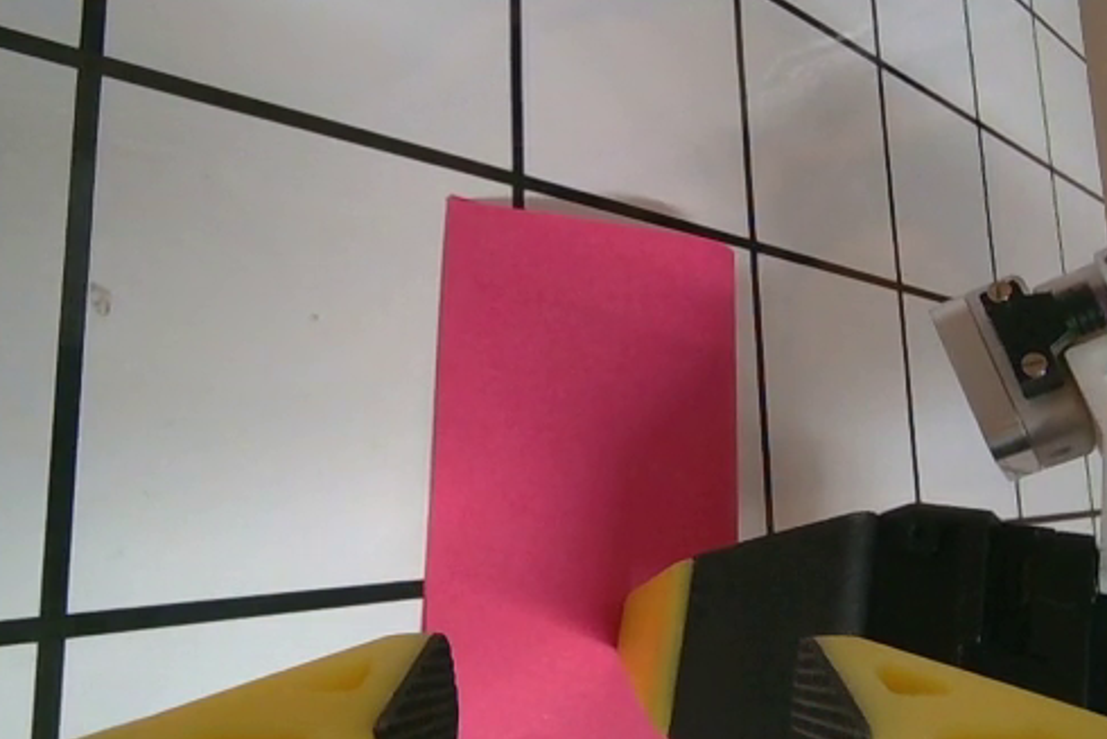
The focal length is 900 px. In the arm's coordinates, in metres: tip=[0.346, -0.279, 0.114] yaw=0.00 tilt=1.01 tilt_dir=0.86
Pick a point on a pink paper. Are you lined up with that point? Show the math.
Pink paper: pixel (583, 459)
Spot straight below the gripper: (219, 627)
Offset right in the picture ≈ 0.089 m
Offset up in the picture ≈ 0.038 m
Picture right, in the arm's axes = (cos(yaw), sin(yaw)) = (cos(0.00), sin(0.00)) = (1.000, 0.000)
Picture up, in the arm's axes = (-sin(yaw), cos(yaw)) = (0.000, 1.000)
Move = offset right * picture right + offset up * picture up = 0.089 * (1.000, 0.000) + 0.038 * (0.000, 1.000) = (0.089, 0.038) m
New position = tip + move = (0.346, -0.279) + (0.089, 0.038) = (0.435, -0.241) m
Distance to move = sqrt(0.089^2 + 0.038^2) = 0.097 m
Lined up (within 0.02 m)? 0.097 >= 0.02, so no
